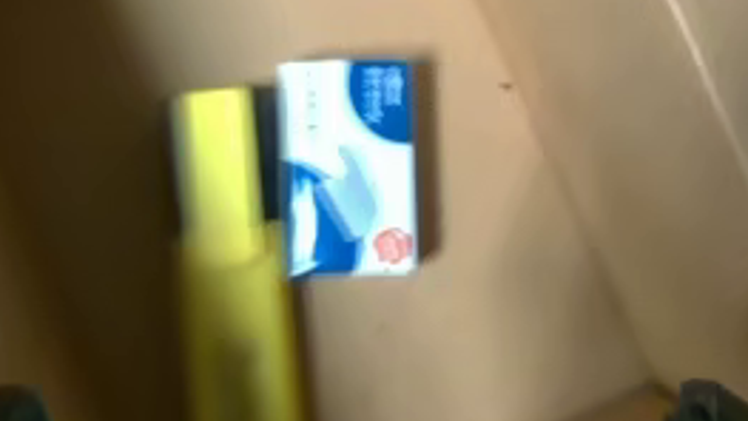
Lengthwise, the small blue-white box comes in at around 0.05m.
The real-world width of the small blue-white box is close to 0.03m.
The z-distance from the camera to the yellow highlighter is 0.22m.
